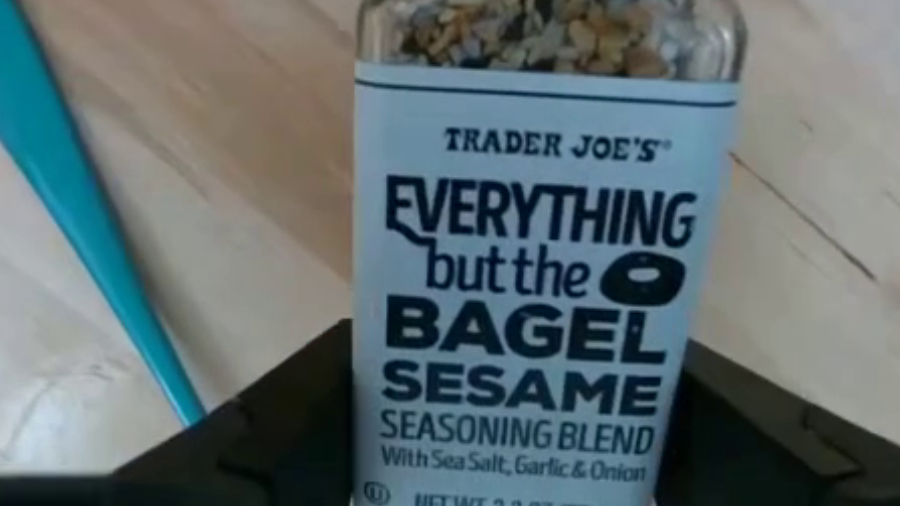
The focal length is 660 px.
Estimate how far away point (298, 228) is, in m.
0.124
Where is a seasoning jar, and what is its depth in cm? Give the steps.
Location: (552, 21)
Opposite edges: (356, 227), (710, 231)
Size in pixels = √((710 − 356)² + (231 − 227)²) = 354 px
Actual size ≈ 4.0 cm
Depth = focal length × actual size / size in pixels = 660 × 4.0 / 354 = 7.5 cm
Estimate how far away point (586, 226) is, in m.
0.074
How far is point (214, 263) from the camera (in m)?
0.128
